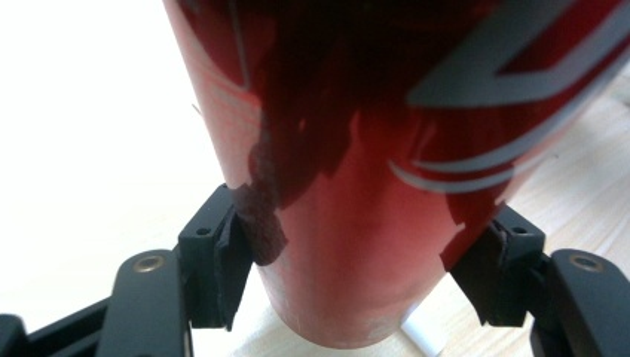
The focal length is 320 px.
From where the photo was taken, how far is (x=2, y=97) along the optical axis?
0.216 meters

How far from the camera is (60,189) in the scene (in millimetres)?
177

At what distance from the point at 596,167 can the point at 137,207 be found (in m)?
0.352

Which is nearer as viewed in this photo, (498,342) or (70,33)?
(498,342)

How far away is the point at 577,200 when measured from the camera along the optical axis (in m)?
0.240

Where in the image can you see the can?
[357, 194]

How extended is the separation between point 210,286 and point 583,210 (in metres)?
0.273

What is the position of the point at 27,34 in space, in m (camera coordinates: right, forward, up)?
(-0.240, 0.267, 0.120)

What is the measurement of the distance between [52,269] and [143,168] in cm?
7.0

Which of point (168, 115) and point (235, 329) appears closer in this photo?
point (235, 329)

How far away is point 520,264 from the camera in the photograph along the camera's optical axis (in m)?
0.071

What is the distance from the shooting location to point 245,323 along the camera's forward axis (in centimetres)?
14.7

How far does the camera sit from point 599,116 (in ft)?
1.095

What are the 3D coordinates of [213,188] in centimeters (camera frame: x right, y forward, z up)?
(-6.1, 19.4, -0.6)

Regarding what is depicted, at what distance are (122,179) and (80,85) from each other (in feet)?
0.343

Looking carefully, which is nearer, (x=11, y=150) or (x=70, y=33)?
(x=11, y=150)

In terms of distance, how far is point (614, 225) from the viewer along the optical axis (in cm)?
22.8

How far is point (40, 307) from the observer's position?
0.138m
